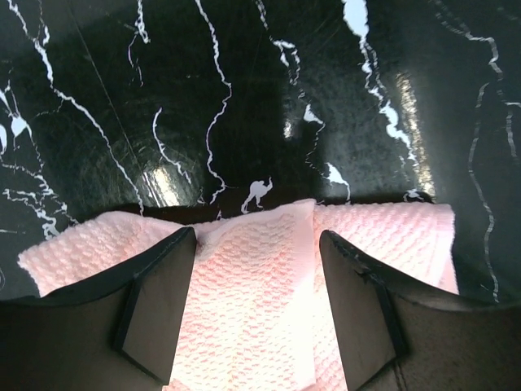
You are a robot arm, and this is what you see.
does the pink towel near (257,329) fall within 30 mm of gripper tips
no
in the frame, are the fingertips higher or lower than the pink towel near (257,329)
higher
